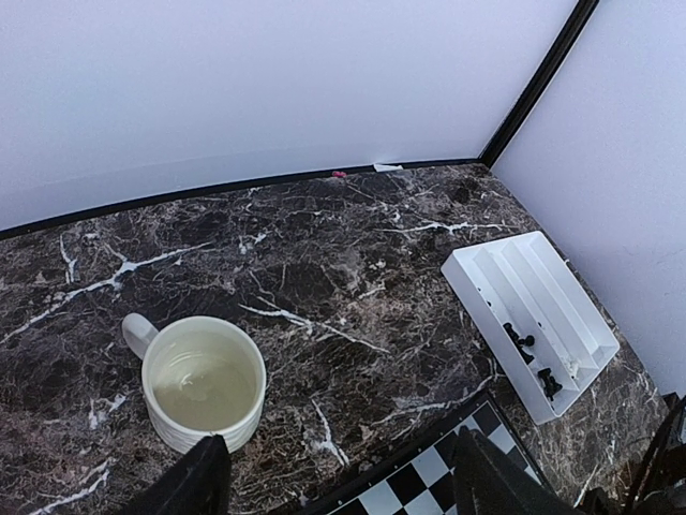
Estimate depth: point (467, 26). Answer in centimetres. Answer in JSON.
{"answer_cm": 47.6}
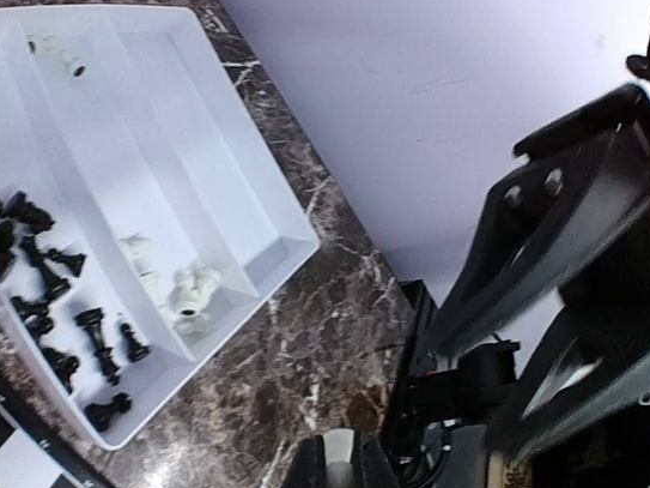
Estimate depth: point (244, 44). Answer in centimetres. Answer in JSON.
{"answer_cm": 46.5}
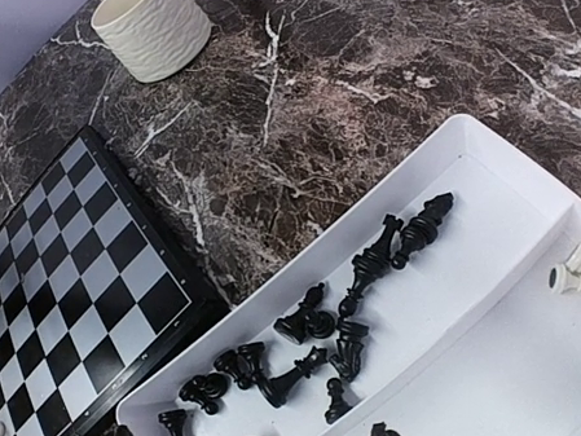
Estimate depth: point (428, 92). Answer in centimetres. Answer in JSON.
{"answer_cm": 29.0}
